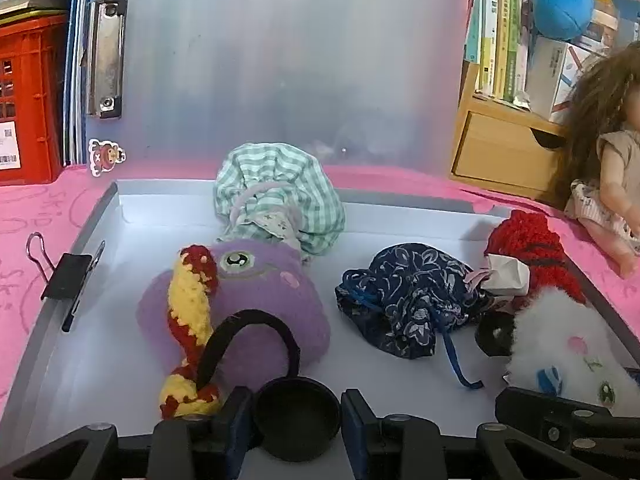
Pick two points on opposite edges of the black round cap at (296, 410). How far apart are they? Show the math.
Physical size ≈ 3.3 cm
Edges: (294, 463), (298, 375)
Size in the image = √((298 - 294)² + (463 - 375)²) = 88 px
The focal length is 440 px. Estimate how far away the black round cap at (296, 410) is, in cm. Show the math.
Distance = focal length × physical size / size in the image = 440 × 3.3 / 88 = 16.5 cm
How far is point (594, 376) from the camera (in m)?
0.140
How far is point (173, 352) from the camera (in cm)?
15.8
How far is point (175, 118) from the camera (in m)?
0.318
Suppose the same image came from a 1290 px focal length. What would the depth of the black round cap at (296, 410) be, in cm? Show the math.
Distance = focal length × physical size / size in the image = 1290 × 3.3 / 88 = 48.4 cm
